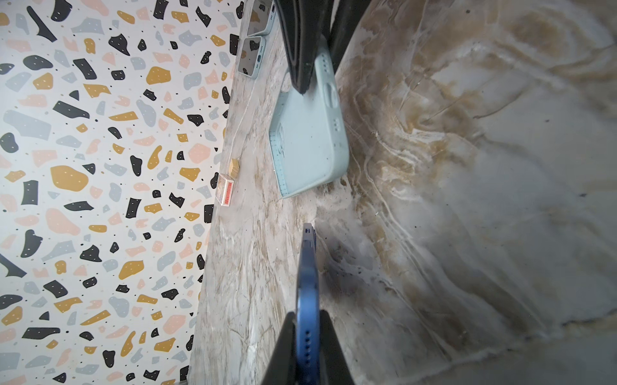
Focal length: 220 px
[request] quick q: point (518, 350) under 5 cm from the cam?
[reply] no
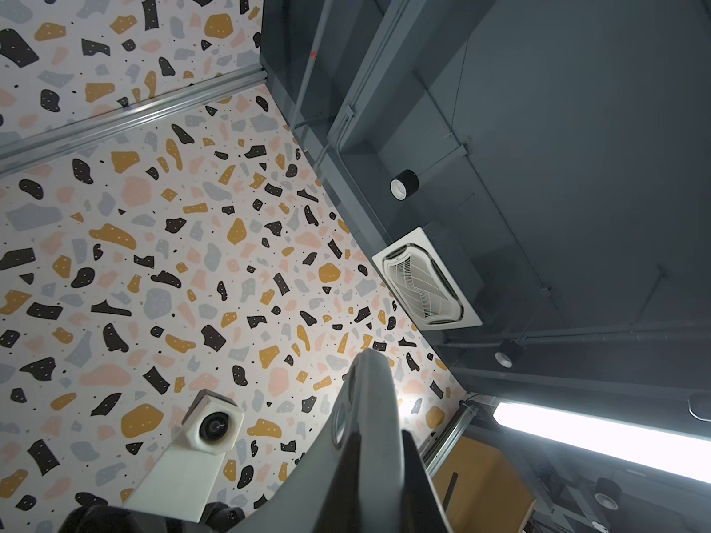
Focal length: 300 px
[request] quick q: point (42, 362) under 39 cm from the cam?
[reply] no
